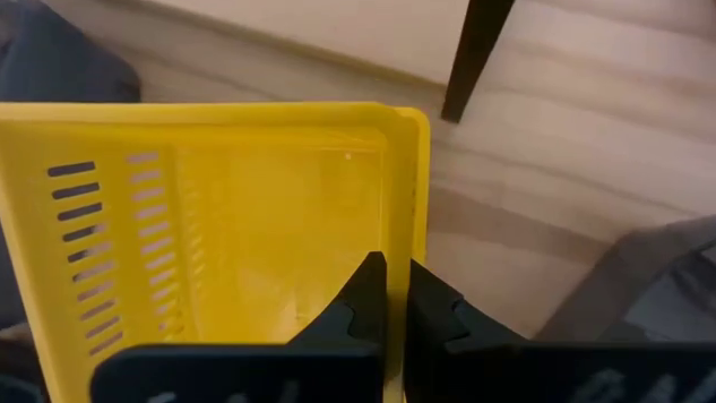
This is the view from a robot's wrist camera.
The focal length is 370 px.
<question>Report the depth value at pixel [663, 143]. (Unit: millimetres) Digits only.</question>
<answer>188</answer>
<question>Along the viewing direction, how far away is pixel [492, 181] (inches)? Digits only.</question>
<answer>8.0</answer>
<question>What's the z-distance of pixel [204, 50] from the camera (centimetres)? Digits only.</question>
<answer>24.6</answer>
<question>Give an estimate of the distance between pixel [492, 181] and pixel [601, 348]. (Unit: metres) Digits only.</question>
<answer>0.177</answer>
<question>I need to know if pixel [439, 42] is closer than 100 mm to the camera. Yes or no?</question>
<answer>no</answer>
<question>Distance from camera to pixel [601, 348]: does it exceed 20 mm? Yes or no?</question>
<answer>yes</answer>
